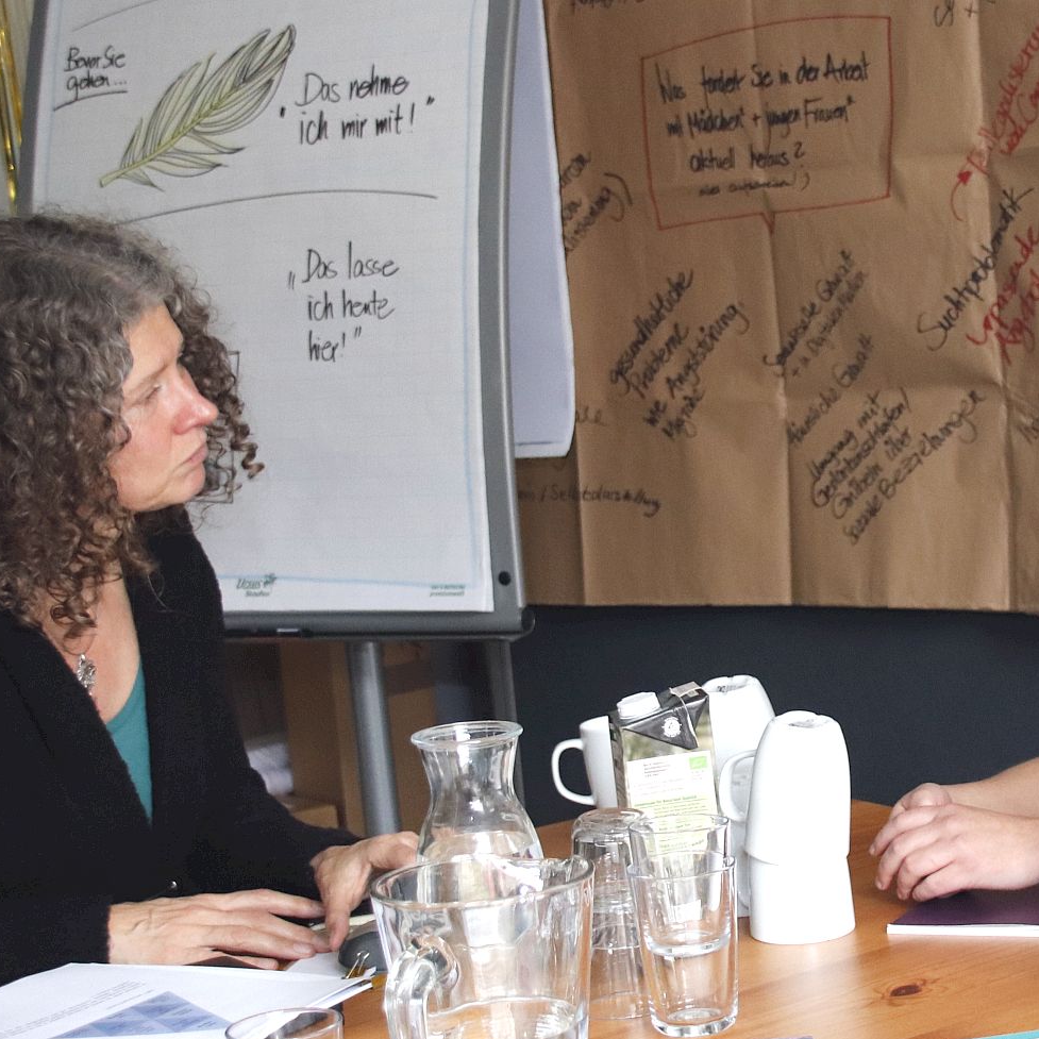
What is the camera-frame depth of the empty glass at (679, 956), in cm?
116.3
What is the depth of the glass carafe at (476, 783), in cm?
131.5
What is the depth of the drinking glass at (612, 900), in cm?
126.2
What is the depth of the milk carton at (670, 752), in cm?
142.9
